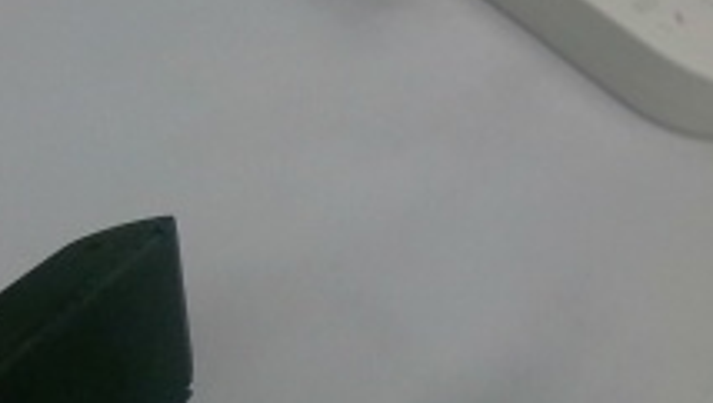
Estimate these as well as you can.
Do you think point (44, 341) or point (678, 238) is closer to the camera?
point (44, 341)
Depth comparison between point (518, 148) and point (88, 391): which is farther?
point (518, 148)
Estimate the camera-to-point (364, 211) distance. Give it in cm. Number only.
23.6
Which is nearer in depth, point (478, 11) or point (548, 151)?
point (548, 151)
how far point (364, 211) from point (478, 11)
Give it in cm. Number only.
13.4
